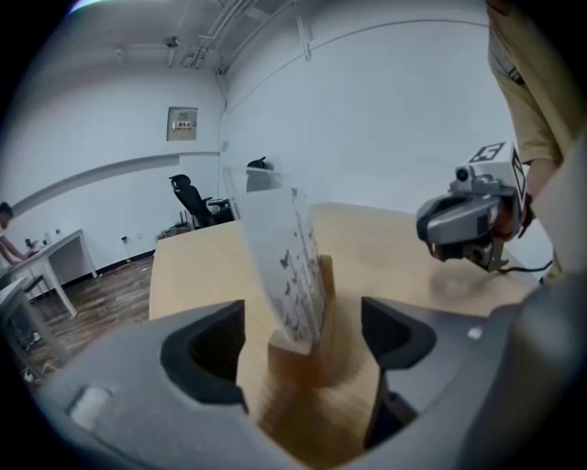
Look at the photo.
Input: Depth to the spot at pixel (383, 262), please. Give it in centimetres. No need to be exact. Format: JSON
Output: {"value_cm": 25}
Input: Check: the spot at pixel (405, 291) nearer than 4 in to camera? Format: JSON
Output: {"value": false}
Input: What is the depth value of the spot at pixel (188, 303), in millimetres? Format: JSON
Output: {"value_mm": 147}
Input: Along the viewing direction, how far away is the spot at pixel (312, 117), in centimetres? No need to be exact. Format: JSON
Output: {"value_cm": 87}
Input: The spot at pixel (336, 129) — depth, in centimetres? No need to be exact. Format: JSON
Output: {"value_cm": 80}
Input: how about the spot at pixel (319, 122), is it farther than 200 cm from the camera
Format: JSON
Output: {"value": false}
